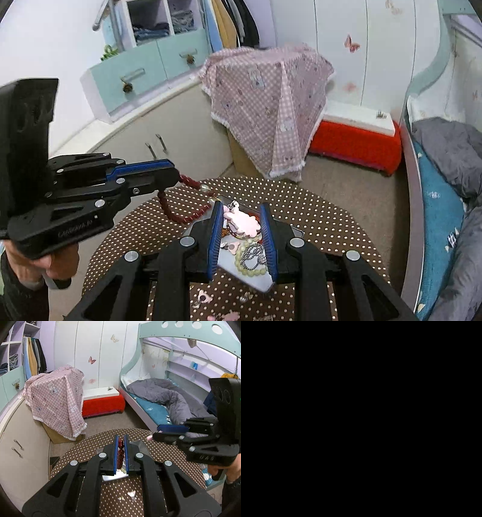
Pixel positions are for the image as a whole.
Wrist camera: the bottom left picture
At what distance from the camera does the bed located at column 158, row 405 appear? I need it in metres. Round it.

1.15 m

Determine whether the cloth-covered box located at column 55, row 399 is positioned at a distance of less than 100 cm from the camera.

yes

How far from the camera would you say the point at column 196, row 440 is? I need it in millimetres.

86 mm

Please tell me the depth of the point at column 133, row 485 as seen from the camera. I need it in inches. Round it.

8 in

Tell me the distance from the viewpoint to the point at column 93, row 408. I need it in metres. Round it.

1.35 m

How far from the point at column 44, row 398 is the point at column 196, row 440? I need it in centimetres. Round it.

98 cm

